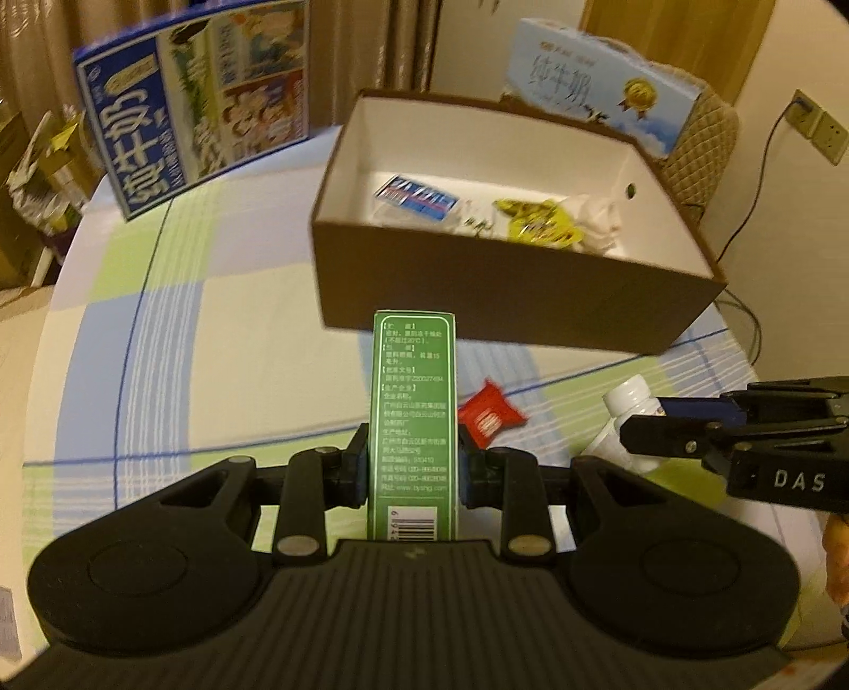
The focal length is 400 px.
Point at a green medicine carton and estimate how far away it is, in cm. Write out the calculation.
Position in the image: (414, 403)
Edge pixels: (369, 425), (456, 426)
Apparent span = √((456 − 369)² + (426 − 425)²) = 87 px
Real span ≈ 2.9 cm
Distance from the camera = focal length × real span / apparent span = 400 × 2.9 / 87 = 13.3 cm
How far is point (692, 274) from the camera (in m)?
0.253
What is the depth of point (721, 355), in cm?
36.7
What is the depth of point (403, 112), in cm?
39.3
